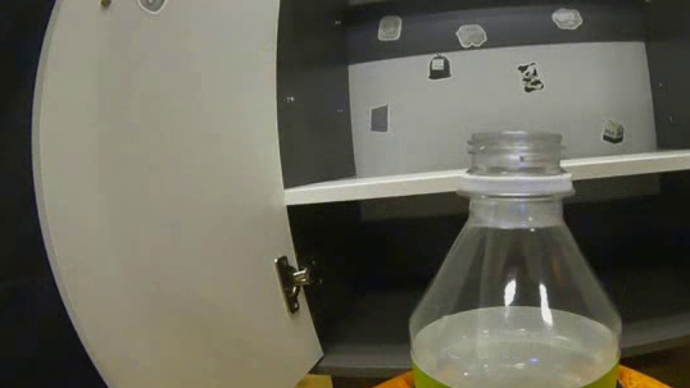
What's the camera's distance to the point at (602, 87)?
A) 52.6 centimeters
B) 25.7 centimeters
A) 52.6 centimeters
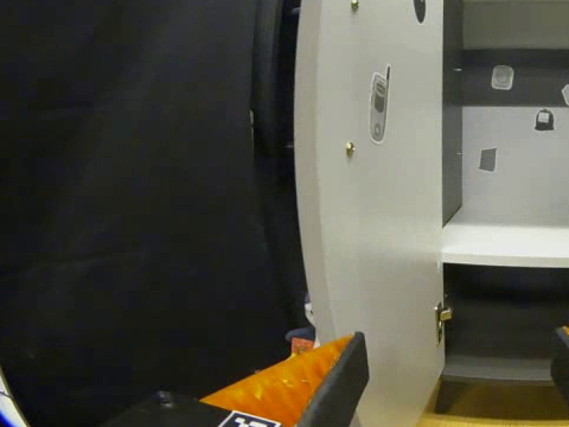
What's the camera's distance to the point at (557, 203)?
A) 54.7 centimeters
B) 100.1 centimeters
A) 54.7 centimeters
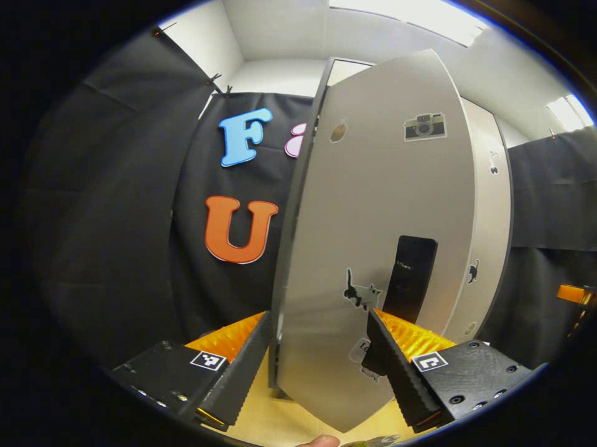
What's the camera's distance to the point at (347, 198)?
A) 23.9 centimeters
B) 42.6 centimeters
A) 23.9 centimeters
